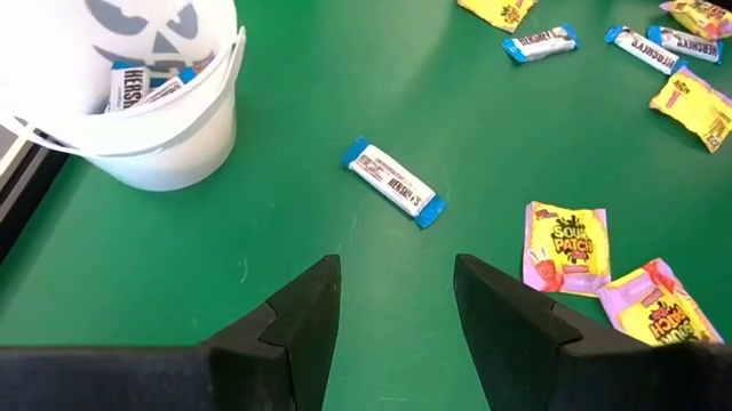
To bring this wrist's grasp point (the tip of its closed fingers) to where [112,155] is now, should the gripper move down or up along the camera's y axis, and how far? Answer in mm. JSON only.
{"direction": "up", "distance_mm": 49}

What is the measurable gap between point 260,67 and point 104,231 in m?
0.19

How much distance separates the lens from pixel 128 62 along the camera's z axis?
29.9 centimetres

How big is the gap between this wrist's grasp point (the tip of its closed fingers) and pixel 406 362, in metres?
0.18

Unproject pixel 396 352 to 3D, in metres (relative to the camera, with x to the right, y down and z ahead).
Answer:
(0.020, 0.105, 0.269)

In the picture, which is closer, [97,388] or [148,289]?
[97,388]

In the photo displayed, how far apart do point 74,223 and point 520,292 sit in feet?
1.04

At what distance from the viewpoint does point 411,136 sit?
344 mm

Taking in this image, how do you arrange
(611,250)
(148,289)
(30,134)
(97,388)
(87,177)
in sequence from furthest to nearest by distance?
(611,250) > (87,177) > (148,289) > (30,134) > (97,388)

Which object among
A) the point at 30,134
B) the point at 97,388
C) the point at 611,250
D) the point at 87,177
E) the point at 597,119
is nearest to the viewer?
the point at 97,388

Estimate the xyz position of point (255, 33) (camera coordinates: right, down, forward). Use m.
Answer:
(-0.113, -0.175, 0.367)

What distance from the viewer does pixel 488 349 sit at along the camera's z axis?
8.3cm

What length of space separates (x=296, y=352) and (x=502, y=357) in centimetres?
4.4

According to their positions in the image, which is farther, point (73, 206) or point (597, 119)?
point (597, 119)

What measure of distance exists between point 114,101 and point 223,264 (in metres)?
0.14

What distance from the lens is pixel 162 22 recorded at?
0.924ft

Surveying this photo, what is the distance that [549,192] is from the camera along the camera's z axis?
33.9 centimetres

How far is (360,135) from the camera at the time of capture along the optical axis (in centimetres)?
33.7

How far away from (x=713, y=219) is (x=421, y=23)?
350mm

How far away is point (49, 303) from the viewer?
0.25 metres

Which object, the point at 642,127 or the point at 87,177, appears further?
the point at 642,127

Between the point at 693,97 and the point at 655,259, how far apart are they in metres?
0.21

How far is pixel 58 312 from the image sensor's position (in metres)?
0.25

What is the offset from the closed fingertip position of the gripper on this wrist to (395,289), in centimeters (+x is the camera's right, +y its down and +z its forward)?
(1.0, 4.4, 17.7)

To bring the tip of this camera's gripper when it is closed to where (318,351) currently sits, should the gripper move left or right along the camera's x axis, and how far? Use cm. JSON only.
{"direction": "left", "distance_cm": 2.1}

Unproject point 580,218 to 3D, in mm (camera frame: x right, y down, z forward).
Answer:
(184, 9, 320)

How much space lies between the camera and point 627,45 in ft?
1.40
